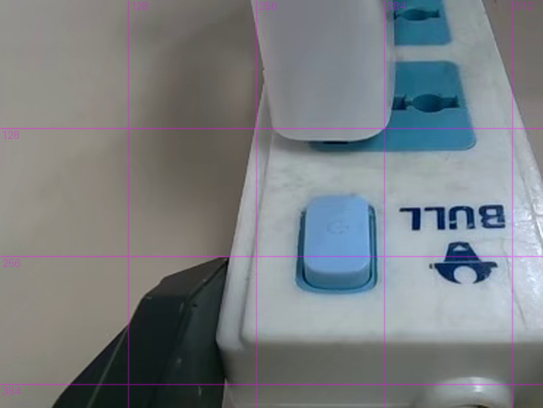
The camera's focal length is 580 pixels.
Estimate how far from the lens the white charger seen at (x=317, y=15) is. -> About 94 millimeters
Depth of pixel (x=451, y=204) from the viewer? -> About 101 millimeters
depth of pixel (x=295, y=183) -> About 110 millimeters
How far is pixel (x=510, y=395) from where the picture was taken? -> About 87 millimeters
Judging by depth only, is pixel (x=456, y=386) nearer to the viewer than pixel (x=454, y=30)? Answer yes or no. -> Yes
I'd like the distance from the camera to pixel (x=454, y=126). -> About 117 millimeters
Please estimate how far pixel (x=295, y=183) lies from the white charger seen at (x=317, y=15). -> About 31 millimeters
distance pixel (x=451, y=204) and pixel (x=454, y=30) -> About 66 millimeters
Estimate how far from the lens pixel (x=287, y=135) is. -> About 115 millimeters
